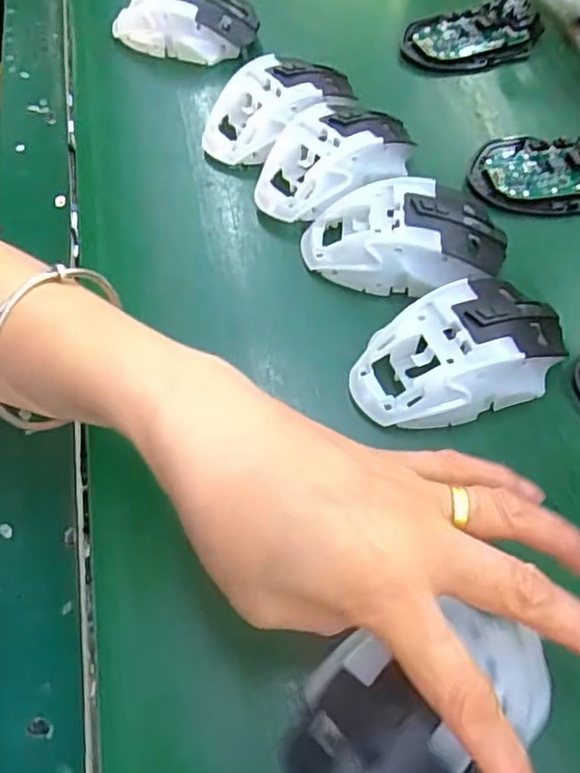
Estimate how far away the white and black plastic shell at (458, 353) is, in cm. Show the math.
Opposite edges: (349, 391), (559, 318)
Physical span ≈ 11.4 cm
Span in pixels = sqrt((559 - 349)^2 + (391 - 318)^2) = 222 px
Focal length ≈ 620 px
Depth = focal length * physical span / span in pixels = 620 * 11.4 / 222 = 31.8 cm
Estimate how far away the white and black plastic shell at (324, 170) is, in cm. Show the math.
Opposite edges: (254, 201), (405, 128)
Physical span ≈ 10.6 cm
Span in pixels = sqrt((405 - 254)^2 + (201 - 128)^2) = 168 px
Depth = focal length * physical span / span in pixels = 620 * 10.6 / 168 = 39.1 cm
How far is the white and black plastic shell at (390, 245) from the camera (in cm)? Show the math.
Opposite edges: (306, 266), (487, 214)
Physical span ≈ 10.9 cm
Span in pixels = sqrt((487 - 306)^2 + (266 - 214)^2) = 188 px
Depth = focal length * physical span / span in pixels = 620 * 10.9 / 188 = 35.9 cm
